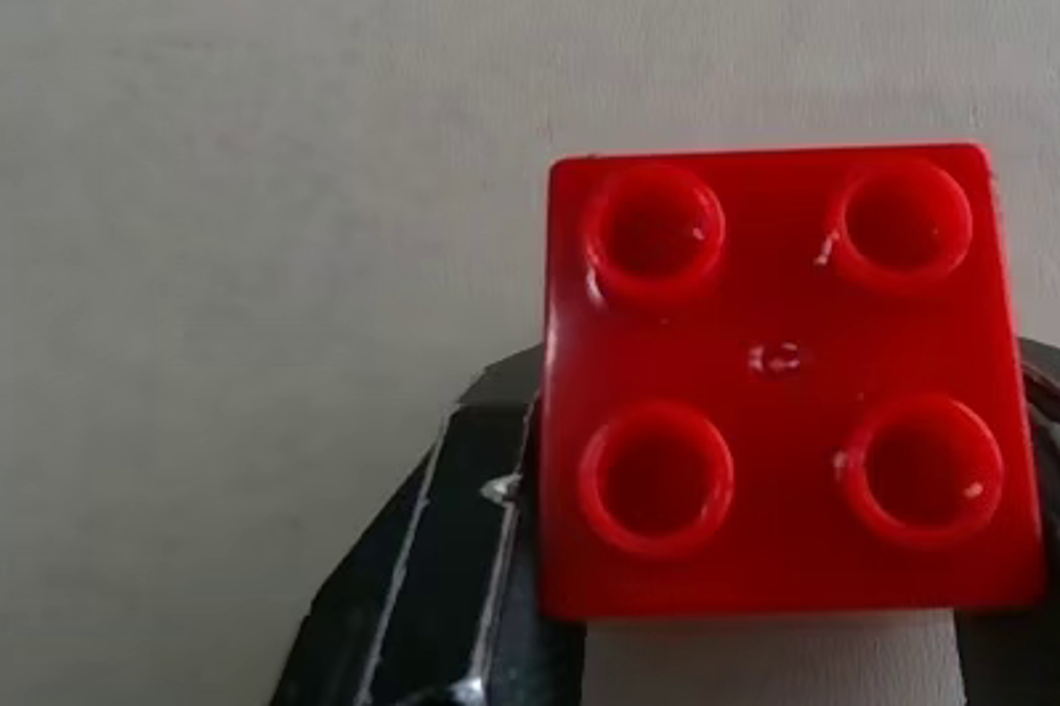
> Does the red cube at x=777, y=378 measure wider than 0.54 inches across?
Yes
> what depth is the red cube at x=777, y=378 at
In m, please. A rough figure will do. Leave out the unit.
0.07
